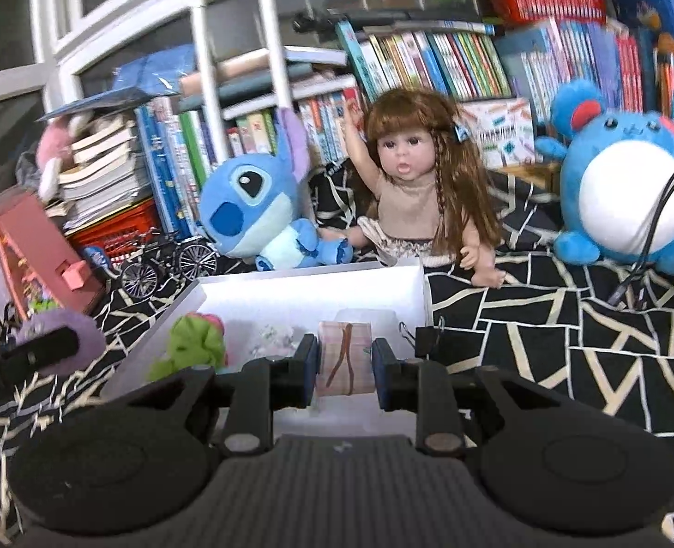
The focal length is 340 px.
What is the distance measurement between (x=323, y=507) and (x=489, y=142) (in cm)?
49.1

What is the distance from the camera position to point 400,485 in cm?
4.6

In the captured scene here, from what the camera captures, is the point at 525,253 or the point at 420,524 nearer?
the point at 420,524

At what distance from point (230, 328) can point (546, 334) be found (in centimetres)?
33.4

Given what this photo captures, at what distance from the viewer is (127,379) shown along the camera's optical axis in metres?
0.294

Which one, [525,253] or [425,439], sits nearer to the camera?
[425,439]

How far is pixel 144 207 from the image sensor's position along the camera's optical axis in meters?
0.480

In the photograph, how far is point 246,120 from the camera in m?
0.469

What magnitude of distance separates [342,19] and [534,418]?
53.5 centimetres

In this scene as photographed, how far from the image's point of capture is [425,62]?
0.431m

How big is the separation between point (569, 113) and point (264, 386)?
0.445 meters

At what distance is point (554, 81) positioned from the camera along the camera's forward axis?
36.8 cm

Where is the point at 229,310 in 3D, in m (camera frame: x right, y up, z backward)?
(-0.133, -0.046, -0.411)

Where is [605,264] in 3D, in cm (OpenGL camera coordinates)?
(32.0, 0.8, -31.9)

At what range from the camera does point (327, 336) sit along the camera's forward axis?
4.92 inches

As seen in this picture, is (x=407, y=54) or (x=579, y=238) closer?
(x=579, y=238)

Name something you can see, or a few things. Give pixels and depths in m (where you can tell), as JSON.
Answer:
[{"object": "green plush", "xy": [195, 345], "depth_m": 0.266}, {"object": "small pink checked pouch", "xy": [345, 359], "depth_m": 0.122}, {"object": "translucent white block", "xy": [366, 315]}, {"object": "white tray", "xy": [301, 290], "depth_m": 0.402}, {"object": "purple toy", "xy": [92, 339], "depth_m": 0.166}, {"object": "black-and-white patterned cloth", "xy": [579, 336], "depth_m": 0.253}]

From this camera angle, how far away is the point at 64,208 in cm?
45.4
